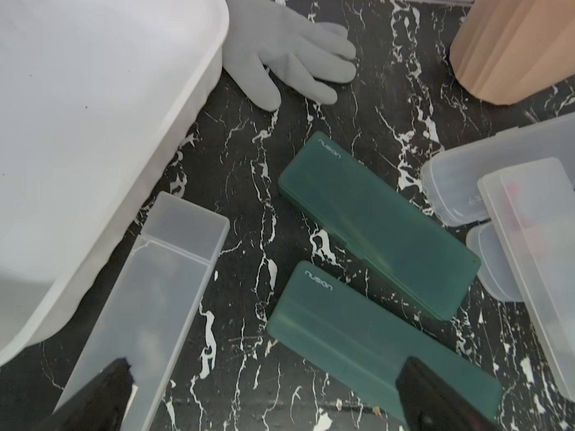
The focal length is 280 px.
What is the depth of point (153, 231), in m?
0.244
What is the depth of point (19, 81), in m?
0.295
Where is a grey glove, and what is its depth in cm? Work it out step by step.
Pixel: (272, 37)
Endpoints: (266, 110), (299, 14)
Apparent span = √((299 − 266)² + (110 − 14)²) = 102 px
True span ≈ 11.3 cm
Depth = focal length × true span / apparent span = 280 × 11.3 / 102 = 31.0 cm
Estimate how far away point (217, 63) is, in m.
0.273
